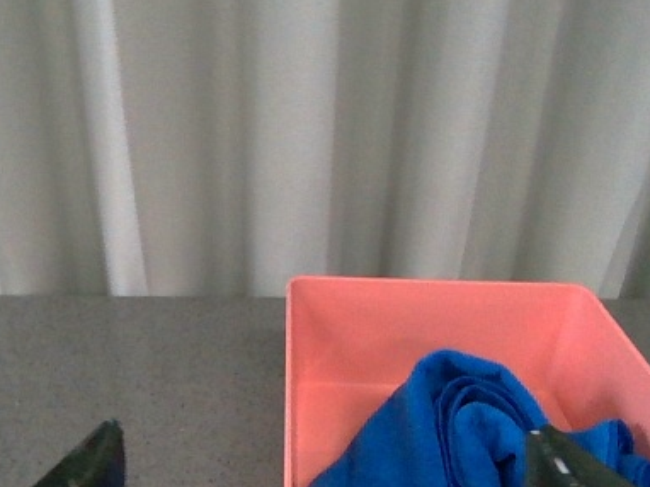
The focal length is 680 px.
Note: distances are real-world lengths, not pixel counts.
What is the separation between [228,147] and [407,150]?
18.0cm

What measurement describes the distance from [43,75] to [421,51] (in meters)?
0.364

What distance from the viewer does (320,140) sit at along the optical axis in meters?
0.667

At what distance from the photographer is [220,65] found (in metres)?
0.656

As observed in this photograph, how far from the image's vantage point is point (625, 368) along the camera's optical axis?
492mm

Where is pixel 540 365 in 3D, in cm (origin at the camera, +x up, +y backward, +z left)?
(-10.6, -60.0, -18.5)

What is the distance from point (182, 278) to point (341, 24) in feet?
1.023

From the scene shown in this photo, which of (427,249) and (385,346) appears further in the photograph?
(427,249)

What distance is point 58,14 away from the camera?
628 mm

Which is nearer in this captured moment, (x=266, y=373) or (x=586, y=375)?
(x=586, y=375)

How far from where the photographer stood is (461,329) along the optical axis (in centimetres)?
58.2

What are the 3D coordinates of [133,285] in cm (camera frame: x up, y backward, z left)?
(-4.6, -72.5, 21.0)

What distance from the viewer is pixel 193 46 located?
64.1cm

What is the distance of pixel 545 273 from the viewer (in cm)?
76.4

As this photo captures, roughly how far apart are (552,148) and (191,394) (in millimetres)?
430

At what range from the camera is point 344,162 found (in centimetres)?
69.2

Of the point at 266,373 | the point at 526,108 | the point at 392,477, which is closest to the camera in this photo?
the point at 392,477

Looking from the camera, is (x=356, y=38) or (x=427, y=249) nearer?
(x=356, y=38)

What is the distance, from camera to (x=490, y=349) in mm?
593

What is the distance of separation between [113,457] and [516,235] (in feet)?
2.327

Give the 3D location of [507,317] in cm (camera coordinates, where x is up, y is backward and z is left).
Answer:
(-6.3, -58.0, -15.1)

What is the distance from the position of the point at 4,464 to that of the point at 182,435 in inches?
5.45

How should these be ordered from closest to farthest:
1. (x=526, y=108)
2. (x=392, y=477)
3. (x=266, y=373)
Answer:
1. (x=392, y=477)
2. (x=266, y=373)
3. (x=526, y=108)
